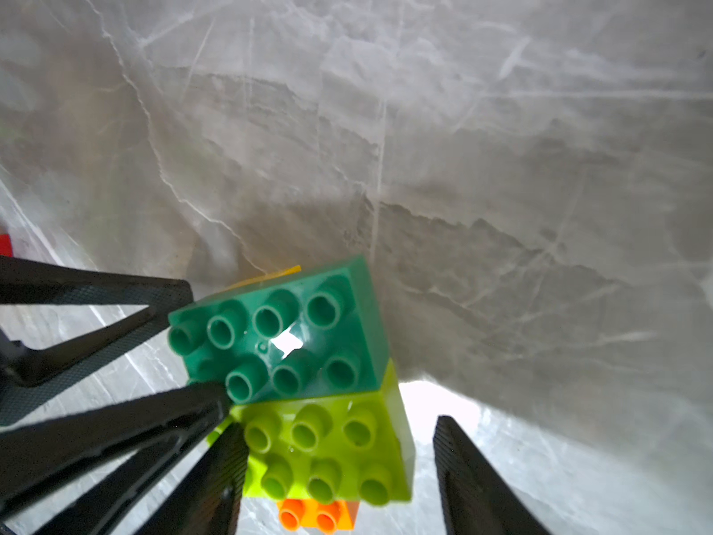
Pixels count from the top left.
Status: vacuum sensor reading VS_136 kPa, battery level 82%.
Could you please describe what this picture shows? A black gripper is positioned around a group of teal, lime green and orange studded toy bricks above a grey, marble-like surface.
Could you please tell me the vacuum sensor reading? The vacuum sensor reading is VS_136 kPa.
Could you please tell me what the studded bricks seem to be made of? Shiny plastic
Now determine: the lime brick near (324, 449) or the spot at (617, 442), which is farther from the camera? The spot at (617, 442) is deeper.
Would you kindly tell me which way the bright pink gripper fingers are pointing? The gripper fingers in the photo are actually black, not pink.
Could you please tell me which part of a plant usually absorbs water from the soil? The roots usually absorb water from the soil.
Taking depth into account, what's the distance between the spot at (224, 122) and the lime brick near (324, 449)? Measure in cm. It comes to 11.6 cm.
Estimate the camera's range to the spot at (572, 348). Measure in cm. Somewhere near 10.4 cm.
